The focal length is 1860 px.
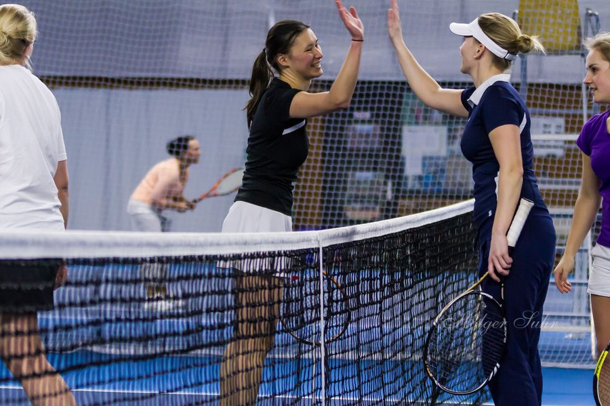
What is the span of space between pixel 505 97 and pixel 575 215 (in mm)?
1309

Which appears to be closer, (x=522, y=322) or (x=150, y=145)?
(x=522, y=322)

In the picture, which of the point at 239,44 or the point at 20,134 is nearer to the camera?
the point at 20,134

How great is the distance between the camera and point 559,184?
63.6 ft

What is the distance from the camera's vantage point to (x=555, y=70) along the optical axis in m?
18.7

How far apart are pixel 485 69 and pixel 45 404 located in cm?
206

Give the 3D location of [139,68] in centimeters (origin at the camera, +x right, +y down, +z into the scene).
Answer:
(-192, -156, 2150)

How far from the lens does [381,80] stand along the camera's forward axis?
67.6ft

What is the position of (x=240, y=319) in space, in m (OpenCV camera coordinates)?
(-0.19, 0.34, 5.41)

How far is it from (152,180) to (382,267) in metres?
8.43

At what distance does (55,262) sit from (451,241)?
4782mm

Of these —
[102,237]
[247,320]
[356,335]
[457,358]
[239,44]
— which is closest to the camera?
[102,237]

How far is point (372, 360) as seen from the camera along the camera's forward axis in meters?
6.72

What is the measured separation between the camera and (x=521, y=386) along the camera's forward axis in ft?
19.6

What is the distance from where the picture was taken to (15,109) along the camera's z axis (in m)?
5.47

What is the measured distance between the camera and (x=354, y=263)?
20.4ft

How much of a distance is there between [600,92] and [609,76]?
0.24 feet

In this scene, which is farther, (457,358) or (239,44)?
(239,44)

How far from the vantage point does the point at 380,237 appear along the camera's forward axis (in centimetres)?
659

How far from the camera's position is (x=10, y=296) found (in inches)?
173

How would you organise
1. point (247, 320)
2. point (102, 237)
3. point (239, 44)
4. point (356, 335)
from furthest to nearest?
point (239, 44) > point (356, 335) > point (247, 320) > point (102, 237)

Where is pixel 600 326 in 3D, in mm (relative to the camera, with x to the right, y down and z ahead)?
(1065, 446, 6735)

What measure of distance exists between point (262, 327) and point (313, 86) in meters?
15.7
